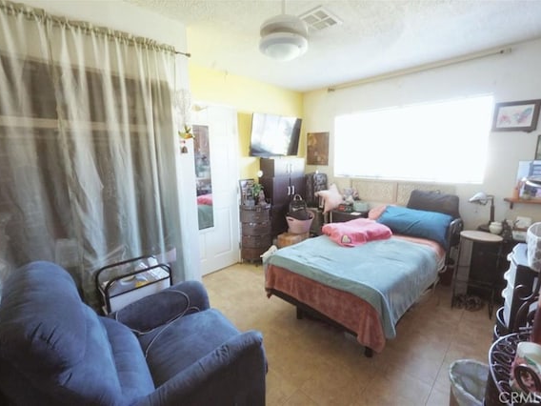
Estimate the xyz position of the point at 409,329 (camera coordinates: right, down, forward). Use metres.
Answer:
(1.22, 1.11, 2.24)

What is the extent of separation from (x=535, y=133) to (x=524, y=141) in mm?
101

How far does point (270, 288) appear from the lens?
92.9 inches

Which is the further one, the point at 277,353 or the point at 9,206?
the point at 277,353

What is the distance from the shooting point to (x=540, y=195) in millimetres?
2525

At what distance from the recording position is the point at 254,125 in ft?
11.7

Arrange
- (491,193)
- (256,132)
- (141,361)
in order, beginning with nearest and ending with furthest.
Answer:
(141,361) → (491,193) → (256,132)

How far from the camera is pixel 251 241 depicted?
3.64 metres

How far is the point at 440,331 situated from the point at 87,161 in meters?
3.09

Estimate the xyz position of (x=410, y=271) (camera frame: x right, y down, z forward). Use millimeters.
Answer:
(1125, 545, 2045)

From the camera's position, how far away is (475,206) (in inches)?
116

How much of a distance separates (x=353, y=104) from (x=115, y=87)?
3175 mm

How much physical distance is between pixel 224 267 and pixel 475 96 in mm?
3712

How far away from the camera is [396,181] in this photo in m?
3.53

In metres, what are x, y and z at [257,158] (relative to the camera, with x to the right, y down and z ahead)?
(-0.20, -0.68, 3.86)

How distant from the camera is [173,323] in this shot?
1.63 meters

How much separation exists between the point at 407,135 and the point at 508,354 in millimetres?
3114

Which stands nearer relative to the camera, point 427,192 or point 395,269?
point 395,269

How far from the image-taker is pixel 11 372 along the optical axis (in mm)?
811

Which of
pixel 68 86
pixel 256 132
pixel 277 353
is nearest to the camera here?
pixel 68 86

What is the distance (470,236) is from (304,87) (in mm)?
3026

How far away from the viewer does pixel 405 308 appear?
1.94 meters

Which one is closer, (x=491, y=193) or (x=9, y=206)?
(x=9, y=206)
